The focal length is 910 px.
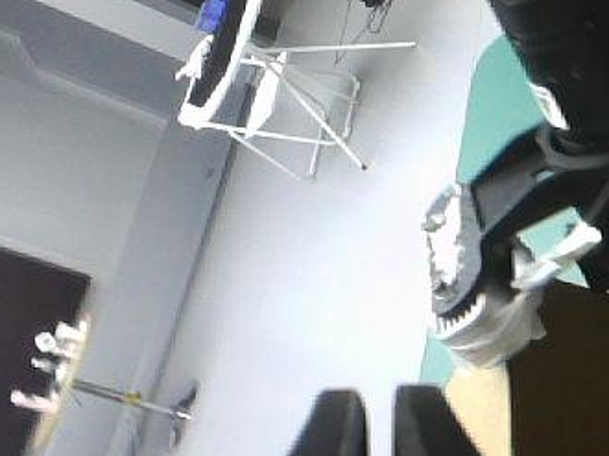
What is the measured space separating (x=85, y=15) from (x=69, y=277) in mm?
1581

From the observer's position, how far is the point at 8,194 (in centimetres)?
556.7

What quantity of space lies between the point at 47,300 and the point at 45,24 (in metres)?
1.643

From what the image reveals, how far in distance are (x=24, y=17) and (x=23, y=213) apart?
115.0 cm

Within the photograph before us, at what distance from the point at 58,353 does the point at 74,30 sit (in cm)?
195.7

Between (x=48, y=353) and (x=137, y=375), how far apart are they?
21.55 inches

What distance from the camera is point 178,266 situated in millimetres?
5864

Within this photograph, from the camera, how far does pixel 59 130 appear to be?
558.9cm

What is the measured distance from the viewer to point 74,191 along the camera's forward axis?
564.8 centimetres

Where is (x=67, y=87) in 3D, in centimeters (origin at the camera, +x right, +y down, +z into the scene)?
(-140.9, -84.1, 557.5)

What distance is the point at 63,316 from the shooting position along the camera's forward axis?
5.704 m

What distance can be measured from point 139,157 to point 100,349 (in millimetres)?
1220

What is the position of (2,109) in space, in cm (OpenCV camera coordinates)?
(-175.7, -69.5, 550.4)

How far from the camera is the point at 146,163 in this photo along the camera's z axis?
574.1 cm

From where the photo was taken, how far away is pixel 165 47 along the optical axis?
223.78 inches

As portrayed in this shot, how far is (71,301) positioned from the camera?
5.705 m

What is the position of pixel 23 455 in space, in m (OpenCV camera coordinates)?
(-1.660, 1.348, 5.611)

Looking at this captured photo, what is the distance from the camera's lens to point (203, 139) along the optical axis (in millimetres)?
5807
